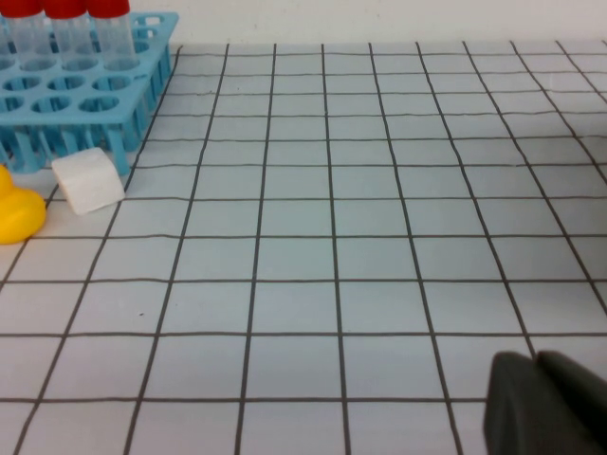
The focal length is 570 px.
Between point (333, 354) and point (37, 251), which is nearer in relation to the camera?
point (333, 354)

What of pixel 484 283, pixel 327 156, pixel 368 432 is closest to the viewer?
pixel 368 432

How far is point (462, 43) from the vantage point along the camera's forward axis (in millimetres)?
571

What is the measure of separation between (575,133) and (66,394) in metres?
0.401

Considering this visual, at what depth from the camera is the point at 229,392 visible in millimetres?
273

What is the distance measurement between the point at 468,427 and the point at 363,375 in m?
0.052

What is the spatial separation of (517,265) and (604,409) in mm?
265

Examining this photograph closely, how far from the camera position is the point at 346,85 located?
0.503 meters

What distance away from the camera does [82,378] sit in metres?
0.276

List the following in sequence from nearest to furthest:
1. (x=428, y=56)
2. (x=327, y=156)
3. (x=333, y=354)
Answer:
1. (x=333, y=354)
2. (x=327, y=156)
3. (x=428, y=56)

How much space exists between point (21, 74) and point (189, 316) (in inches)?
8.70

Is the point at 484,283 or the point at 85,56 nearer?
the point at 484,283

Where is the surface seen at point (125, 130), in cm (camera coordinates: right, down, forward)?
(-11.5, -7.0, 38.7)

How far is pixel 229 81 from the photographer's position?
0.502m

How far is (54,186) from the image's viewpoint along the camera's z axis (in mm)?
381

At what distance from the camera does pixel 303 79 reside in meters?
0.510

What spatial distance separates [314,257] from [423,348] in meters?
0.085

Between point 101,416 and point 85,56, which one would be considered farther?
point 85,56

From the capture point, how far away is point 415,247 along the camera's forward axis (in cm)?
35.0

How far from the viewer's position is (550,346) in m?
0.296

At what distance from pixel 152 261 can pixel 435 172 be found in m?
0.207

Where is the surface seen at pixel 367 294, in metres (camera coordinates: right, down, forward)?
(0.040, 0.034, 0.321)

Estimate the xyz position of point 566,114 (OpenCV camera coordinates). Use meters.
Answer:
(0.220, -0.098, 0.471)
